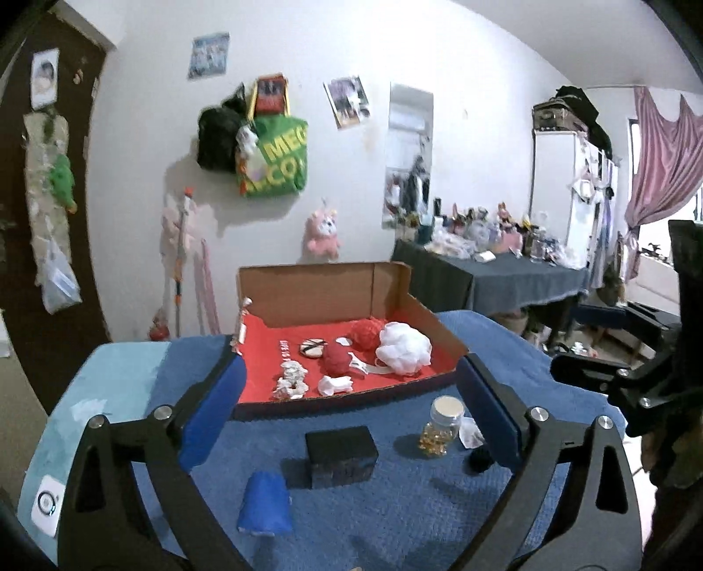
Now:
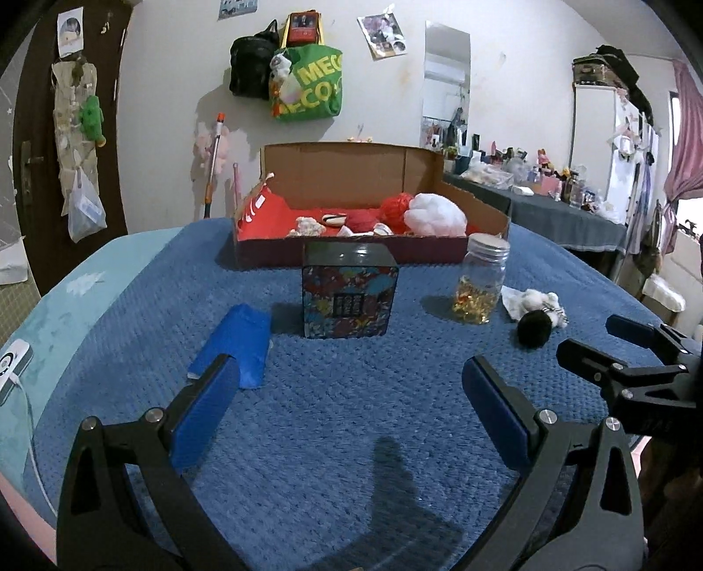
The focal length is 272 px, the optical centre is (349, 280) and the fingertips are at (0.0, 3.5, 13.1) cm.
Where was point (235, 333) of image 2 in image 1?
[266, 507]
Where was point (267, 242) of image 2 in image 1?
[263, 404]
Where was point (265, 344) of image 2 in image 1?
[287, 501]
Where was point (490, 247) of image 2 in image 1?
[448, 418]
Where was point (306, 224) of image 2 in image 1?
[291, 371]
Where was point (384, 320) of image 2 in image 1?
[369, 473]
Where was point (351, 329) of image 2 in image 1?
[345, 481]
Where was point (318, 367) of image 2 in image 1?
[327, 513]
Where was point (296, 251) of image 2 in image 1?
[289, 408]
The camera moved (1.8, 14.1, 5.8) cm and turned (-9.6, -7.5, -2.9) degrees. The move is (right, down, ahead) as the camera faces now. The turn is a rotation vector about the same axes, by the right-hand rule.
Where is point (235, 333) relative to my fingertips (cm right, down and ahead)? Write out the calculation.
In image 1: (266, 507)
Lens distortion: too large to triangulate
Depth by eye ≈ 18.3 cm
Right of the camera ≈ -8.3 cm
Down from the camera ≈ 3.9 cm
Offset = (right, down, depth) − fingertips = (-8.3, 3.9, 18.3) − (0.0, 3.5, 13.1) = (-8.3, 0.4, 5.2) cm
Is that point where the fingertips would close? no
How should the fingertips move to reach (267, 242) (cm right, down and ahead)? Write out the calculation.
In image 1: (263, 404)
Lens distortion: too large to triangulate
Depth by eye ≈ 28.4 cm
Right of the camera ≈ -8.9 cm
Down from the camera ≈ -4.2 cm
Offset = (right, down, depth) − fingertips = (-8.9, -4.2, 28.4) − (0.0, 3.5, 13.1) = (-8.9, -7.7, 15.3) cm
Is that point where the fingertips would close? no
